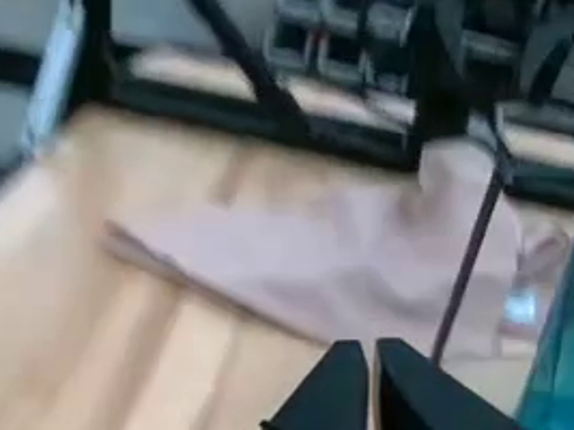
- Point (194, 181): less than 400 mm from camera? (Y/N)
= N
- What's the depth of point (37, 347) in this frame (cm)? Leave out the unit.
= 44.0
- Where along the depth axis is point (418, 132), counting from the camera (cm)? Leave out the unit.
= 68.6
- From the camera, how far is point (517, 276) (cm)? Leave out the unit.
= 55.2
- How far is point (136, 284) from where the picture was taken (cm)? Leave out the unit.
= 50.4
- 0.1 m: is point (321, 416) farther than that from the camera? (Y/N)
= N
